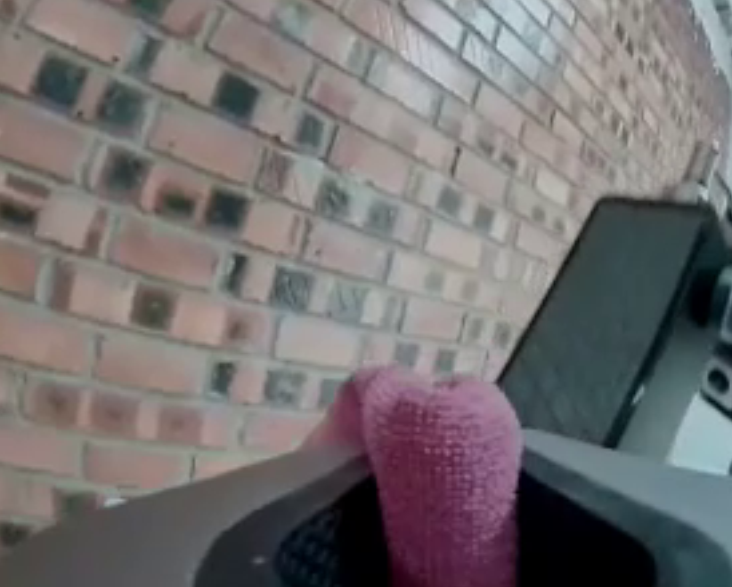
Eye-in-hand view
### Is the spot at (295, 92) or the spot at (466, 502) the nearer one?
the spot at (466, 502)

### From the camera, how far is the cloth seen at (447, 553) in inches?
3.0 inches

### Is the spot at (655, 110) farther from the camera than the spot at (370, 126), or is it the other way around?
the spot at (655, 110)

### In this image, which is closer: the spot at (621, 124) or the spot at (370, 156)?
the spot at (370, 156)

### How far off is the spot at (308, 476) from whoever took this picture in inches?
3.5 inches

